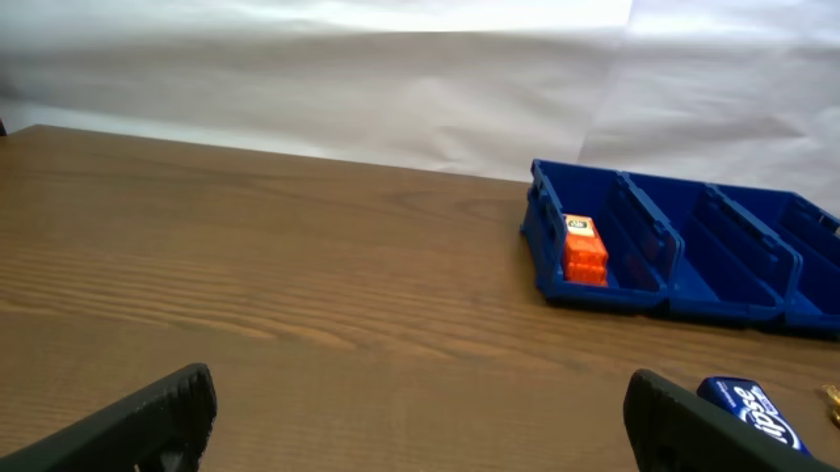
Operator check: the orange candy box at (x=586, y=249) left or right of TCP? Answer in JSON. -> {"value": "right"}
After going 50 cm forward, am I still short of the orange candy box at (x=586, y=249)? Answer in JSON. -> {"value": false}
